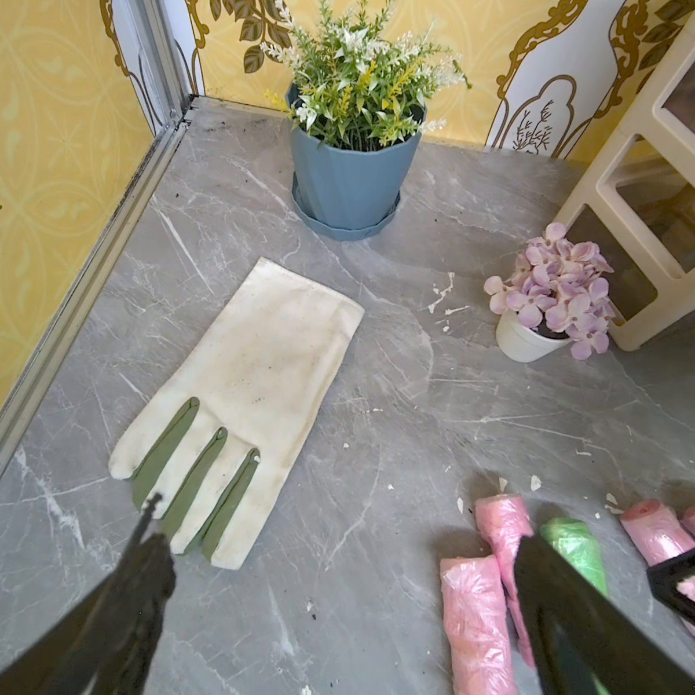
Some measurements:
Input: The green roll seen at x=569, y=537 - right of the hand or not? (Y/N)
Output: Y
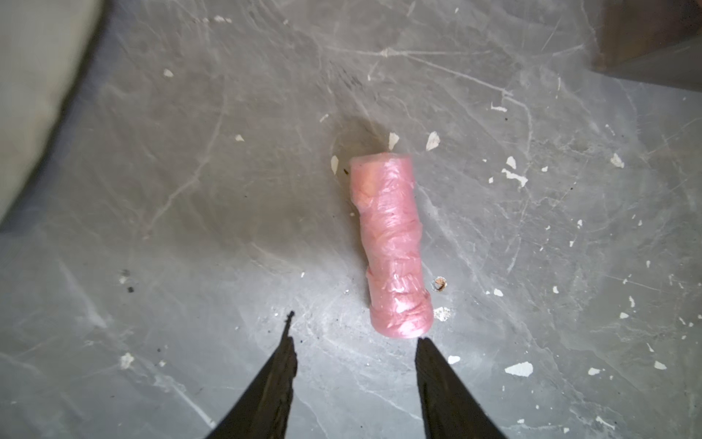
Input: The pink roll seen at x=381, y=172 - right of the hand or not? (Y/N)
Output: Y
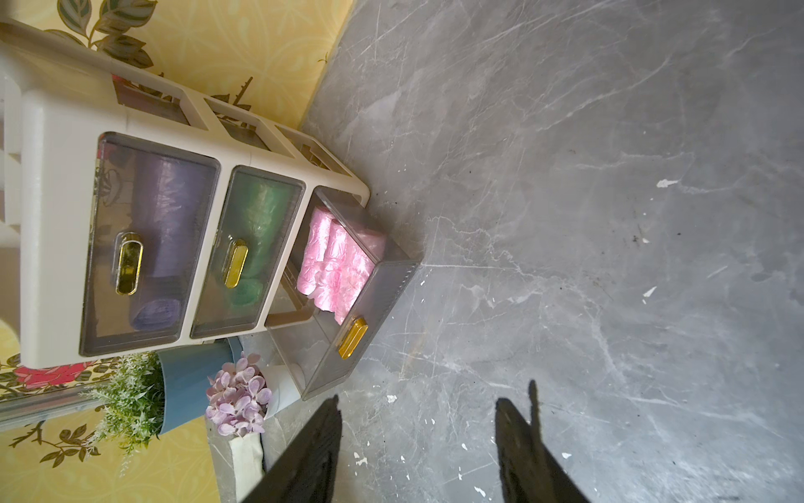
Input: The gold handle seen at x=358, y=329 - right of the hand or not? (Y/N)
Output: N
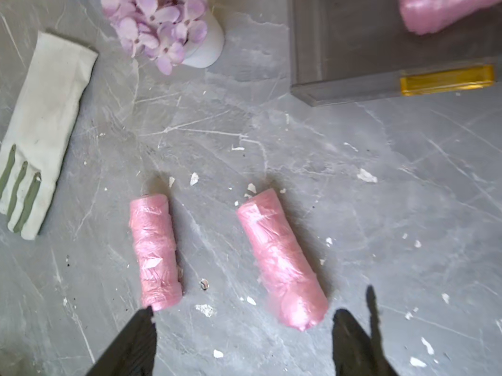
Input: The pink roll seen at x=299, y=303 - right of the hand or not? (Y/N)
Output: Y
